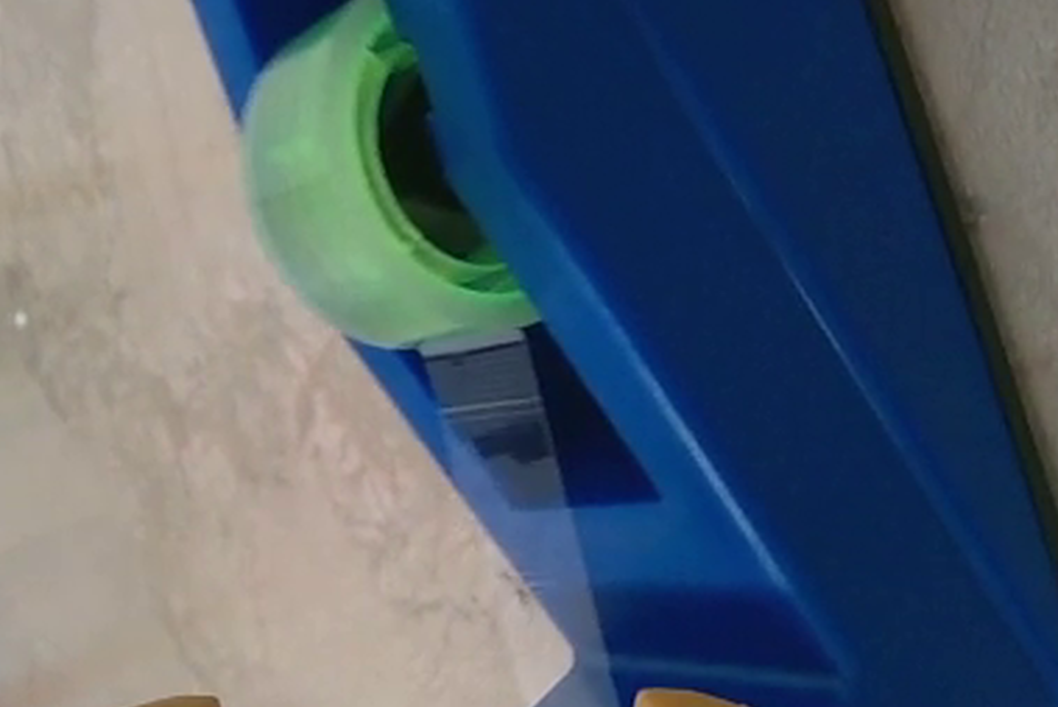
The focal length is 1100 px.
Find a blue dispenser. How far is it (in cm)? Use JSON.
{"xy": [710, 185], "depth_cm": 12.0}
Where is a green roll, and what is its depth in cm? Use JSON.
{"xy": [358, 169], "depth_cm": 11.4}
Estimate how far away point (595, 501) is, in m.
0.137
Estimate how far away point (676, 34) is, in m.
0.119
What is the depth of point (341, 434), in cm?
29.4
